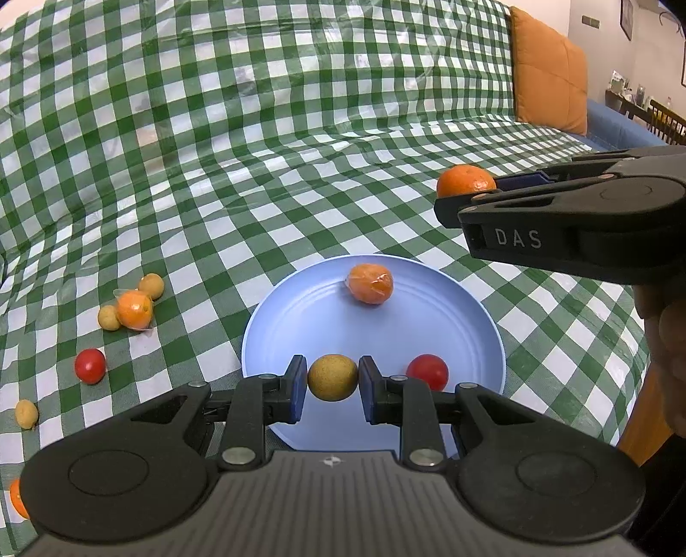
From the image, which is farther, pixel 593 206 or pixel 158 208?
pixel 158 208

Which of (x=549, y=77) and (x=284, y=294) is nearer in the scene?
(x=284, y=294)

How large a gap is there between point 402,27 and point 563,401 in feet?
2.455

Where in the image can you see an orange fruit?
(17,499)

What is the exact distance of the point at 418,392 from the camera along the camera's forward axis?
0.092 meters

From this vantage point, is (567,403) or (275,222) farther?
(275,222)

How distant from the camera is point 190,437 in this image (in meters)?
0.068

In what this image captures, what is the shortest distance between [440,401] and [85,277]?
40.0 centimetres

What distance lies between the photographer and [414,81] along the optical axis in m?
0.600

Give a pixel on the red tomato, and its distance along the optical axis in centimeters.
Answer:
(428, 371), 21.1 centimeters

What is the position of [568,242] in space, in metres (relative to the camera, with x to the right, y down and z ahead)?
(0.065, -0.012, 0.071)

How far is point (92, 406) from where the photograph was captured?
20.1 centimetres

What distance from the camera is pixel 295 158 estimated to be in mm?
484

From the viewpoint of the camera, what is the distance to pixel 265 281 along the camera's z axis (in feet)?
1.015

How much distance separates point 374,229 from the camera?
0.374 meters

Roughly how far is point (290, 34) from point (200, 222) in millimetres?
389

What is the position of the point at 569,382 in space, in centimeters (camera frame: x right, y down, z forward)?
(20.9, 8.5, 21.8)

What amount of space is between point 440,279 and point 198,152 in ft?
1.447

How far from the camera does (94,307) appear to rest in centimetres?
27.6
